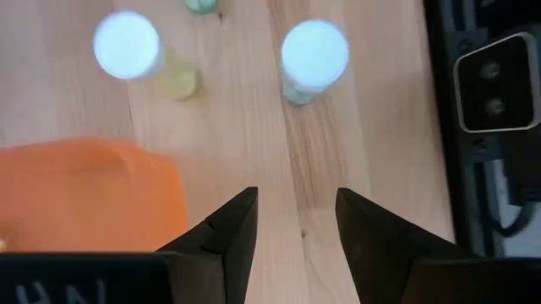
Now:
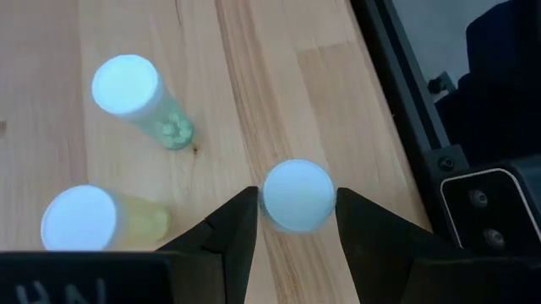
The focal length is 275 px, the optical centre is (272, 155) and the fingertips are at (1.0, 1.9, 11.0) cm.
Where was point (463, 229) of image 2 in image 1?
[469, 100]
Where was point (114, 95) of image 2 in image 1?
out of view
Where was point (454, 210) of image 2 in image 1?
[463, 84]
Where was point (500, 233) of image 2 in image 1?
[501, 102]
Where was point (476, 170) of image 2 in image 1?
[494, 40]
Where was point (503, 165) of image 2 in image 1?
[527, 27]
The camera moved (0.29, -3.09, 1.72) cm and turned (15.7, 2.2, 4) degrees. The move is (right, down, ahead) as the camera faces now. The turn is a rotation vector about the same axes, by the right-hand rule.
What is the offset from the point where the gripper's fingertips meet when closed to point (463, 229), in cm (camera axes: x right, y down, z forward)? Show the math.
Match in image 1: (469, 100)
Lens distortion: small
With the camera's turn undone = (469, 100) rotated by (-15.7, -2.2, -4) degrees = (448, 164)
Disparity in y = 164 − 229 = -65 px
Pixels from centre = 164 − 155 = 9 px
Depth = (focal length × move down − pixels from centre × move ahead) / disparity = (275 × (-3.09) − 9 × 1.72) / (-65) = (-849.75 − 15.48) / (-65) = -865.23 / (-65) = 13.3 cm
Right of the camera ≈ 9.4 cm
Down from the camera ≈ 3.6 cm
From the fingertips = (right, down, depth) − fingertips = (9.4, 3.6, 13.3) − (1.0, 1.9, 11.0) = (8.4, 1.7, 2.3) cm
Between the fingers? no
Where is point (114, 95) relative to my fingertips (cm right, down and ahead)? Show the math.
Match in image 1: out of view, so can't triangulate
Depth ≈ 11.0 cm
Right of the camera = (x − centre x) × depth / focal length = (114 − 272) × 11.0 / 275 = -6.3 cm
Down from the camera = (y − centre y) × depth / focal length = (95 − 155) × 11.0 / 275 = -2.4 cm
From the fingertips = (right, down, depth) − fingertips = (-6.3, -2.4, 11.0) − (1.0, 1.9, 11.0) = (-7.3, -4.3, 0.0) cm
Between the fingers? no
